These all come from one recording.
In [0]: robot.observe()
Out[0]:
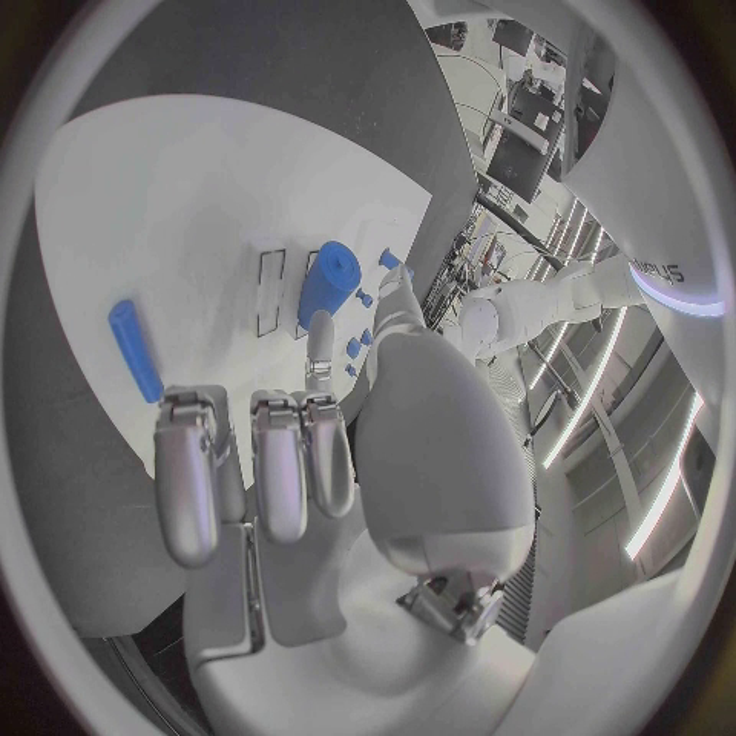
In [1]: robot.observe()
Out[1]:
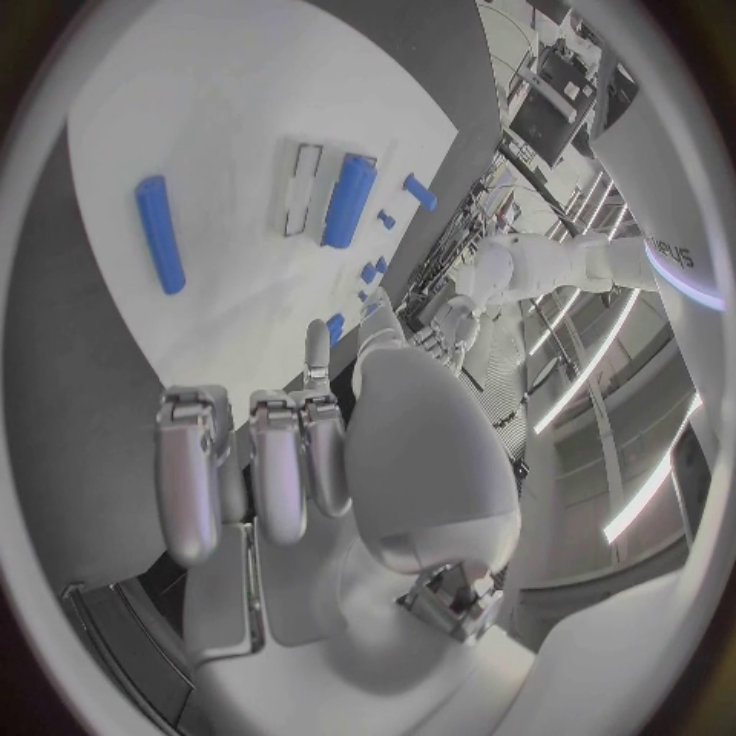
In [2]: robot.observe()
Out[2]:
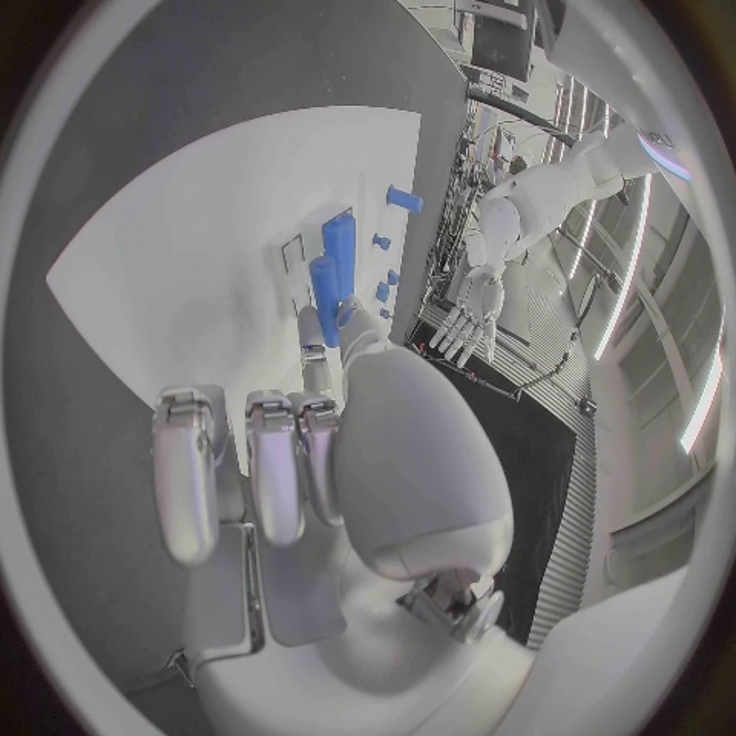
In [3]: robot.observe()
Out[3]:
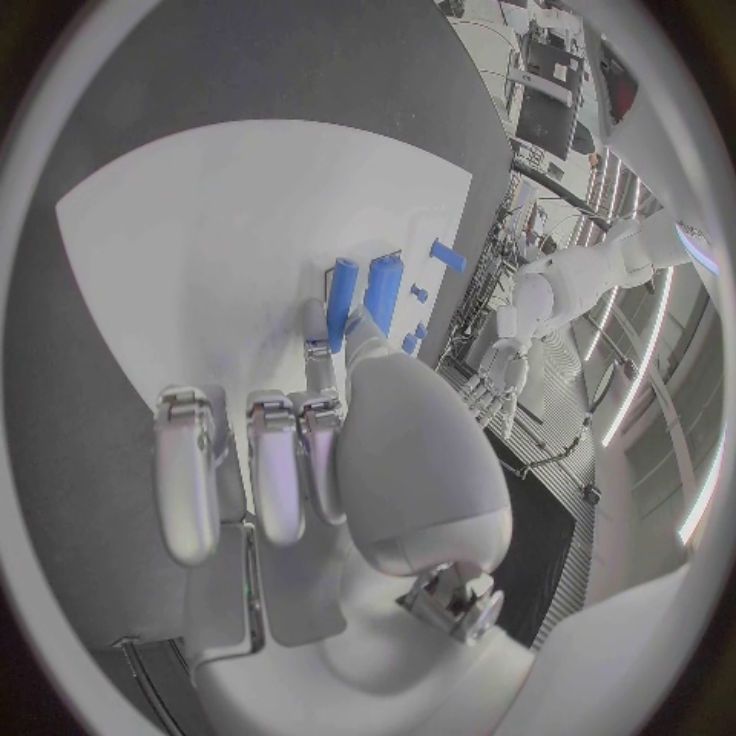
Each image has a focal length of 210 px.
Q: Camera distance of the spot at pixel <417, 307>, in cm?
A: 28.7 cm, roughly.
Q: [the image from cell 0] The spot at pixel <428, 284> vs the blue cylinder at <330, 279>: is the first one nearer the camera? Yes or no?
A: no
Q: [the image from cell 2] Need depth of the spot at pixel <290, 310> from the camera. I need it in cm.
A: Its depth is about 17.0 cm.
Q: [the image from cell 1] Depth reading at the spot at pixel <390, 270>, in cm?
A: Roughly 44.6 cm from the viewpoint.
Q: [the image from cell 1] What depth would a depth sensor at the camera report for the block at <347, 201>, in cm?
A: Maybe 13.5 cm.
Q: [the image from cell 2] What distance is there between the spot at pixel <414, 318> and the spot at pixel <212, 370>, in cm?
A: The distance is about 85.4 cm.
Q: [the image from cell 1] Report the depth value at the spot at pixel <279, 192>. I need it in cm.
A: I'd estimate 11.2 cm.
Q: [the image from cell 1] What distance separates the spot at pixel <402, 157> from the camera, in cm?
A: Depth: 17.6 cm.
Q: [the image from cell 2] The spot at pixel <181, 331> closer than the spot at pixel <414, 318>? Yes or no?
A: yes
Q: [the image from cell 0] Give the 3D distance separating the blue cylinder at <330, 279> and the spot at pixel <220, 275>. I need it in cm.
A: Somewhere around 7.0 cm.
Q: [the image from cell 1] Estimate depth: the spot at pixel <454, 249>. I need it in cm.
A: Somewhere near 70.1 cm.
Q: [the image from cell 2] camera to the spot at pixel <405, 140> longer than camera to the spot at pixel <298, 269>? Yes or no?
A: yes
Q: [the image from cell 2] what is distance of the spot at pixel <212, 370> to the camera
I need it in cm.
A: I'd estimate 11.9 cm.
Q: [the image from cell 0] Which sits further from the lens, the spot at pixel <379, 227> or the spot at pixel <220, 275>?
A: That's the spot at pixel <379, 227>.
